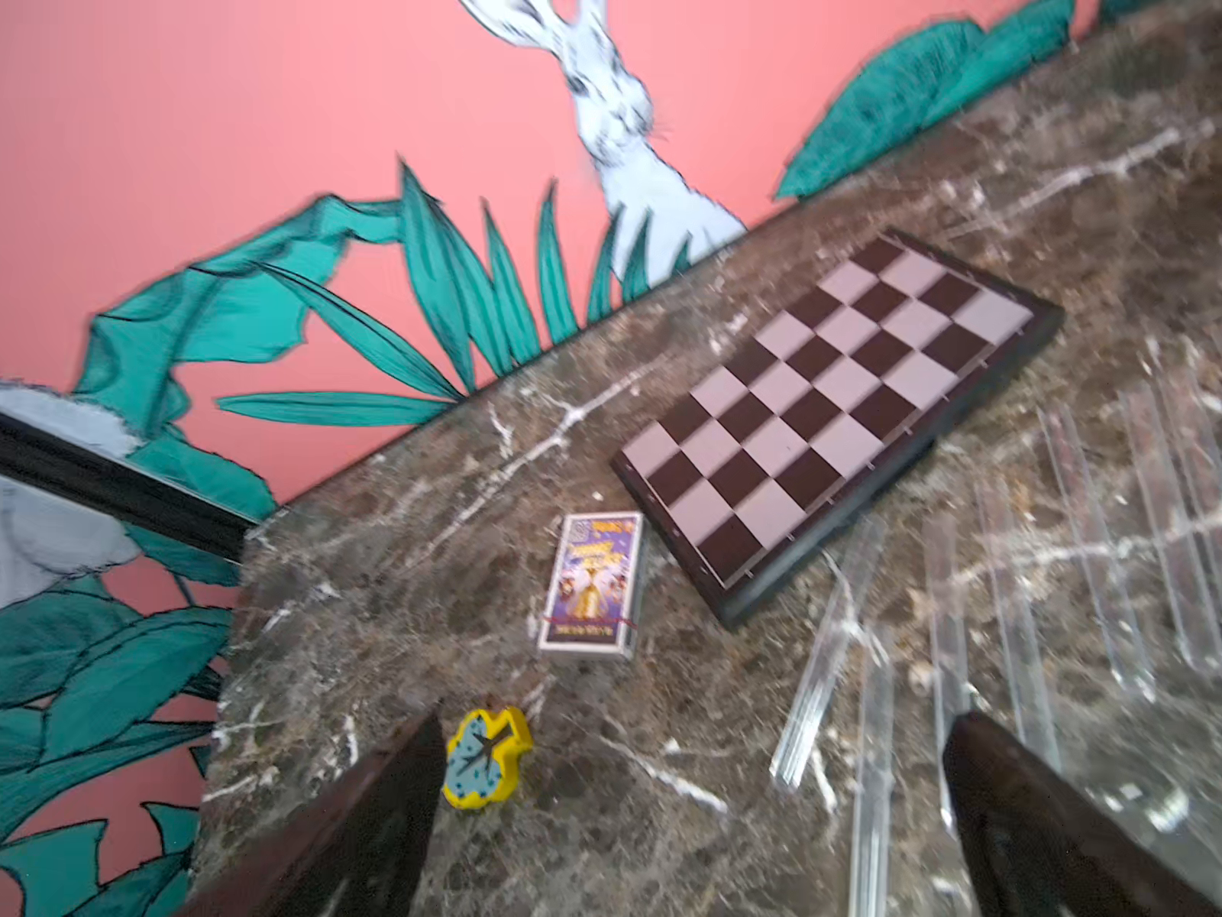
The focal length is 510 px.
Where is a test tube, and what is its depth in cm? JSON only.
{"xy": [864, 545], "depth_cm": 31.5}
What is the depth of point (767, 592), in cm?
30.1
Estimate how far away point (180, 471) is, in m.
0.478
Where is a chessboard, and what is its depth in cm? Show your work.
Location: (875, 361)
Opposite edges: (670, 546), (975, 268)
Apparent size = √((975 − 670)² + (546 − 268)²) = 413 px
Actual size ≈ 27.7 cm
Distance from the camera = focal length × actual size ÷ apparent size = 510 × 27.7 ÷ 413 = 34.2 cm
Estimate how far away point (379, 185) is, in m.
0.395
